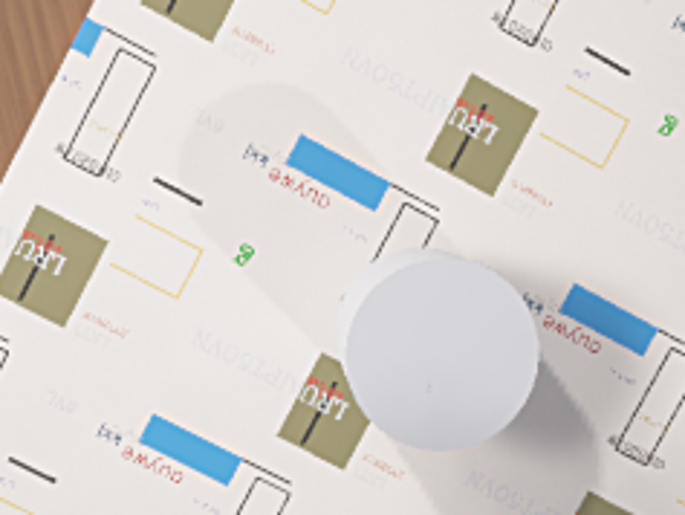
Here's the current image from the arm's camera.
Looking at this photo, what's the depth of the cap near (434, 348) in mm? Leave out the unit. 181
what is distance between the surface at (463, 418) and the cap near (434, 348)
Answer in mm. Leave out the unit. 14
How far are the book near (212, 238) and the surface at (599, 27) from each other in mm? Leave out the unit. 89
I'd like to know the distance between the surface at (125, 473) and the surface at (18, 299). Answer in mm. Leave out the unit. 41
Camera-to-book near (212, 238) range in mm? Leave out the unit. 205
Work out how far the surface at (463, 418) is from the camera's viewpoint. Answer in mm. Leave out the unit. 182
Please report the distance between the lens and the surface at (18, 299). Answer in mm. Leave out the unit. 203
